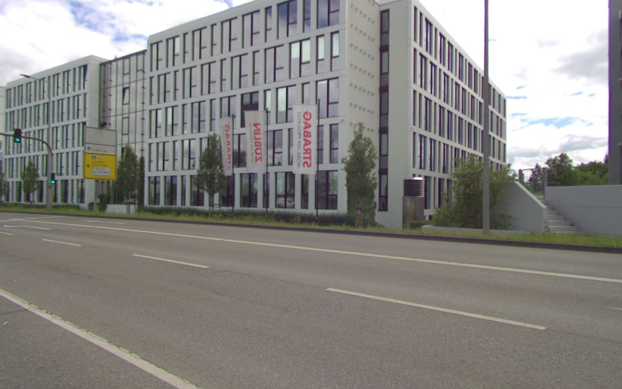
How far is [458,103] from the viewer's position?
159ft

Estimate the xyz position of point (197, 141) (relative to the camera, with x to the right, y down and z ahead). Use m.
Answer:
(-10.97, -5.03, 41.81)

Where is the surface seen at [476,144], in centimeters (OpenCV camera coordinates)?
(2100, -624, 5500)

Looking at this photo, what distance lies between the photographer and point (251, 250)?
35.6 feet

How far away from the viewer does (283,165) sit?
3582 centimetres

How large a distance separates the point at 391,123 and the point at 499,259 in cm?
2927

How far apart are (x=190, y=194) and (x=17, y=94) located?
137 ft

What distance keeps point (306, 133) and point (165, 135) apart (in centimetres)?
2492

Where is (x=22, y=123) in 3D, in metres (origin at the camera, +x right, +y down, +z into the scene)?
(-43.12, -10.24, 64.02)

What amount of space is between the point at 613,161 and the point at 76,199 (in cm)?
6254

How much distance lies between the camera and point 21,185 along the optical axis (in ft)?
207

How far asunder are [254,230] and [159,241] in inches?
162

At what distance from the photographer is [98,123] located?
54283 millimetres

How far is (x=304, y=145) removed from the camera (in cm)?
2517

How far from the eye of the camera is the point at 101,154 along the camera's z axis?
29.8 metres

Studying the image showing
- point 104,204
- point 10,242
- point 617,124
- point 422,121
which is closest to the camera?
point 10,242

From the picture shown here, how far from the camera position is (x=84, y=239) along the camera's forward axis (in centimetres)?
1442

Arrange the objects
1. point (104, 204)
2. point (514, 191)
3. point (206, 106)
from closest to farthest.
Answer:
point (514, 191) < point (206, 106) < point (104, 204)

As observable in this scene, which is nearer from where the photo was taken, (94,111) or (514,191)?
(514,191)

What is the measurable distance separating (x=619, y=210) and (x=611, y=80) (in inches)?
1542

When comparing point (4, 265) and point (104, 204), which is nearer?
point (4, 265)

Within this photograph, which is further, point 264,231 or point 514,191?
point 514,191

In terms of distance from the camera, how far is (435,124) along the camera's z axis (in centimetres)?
4161
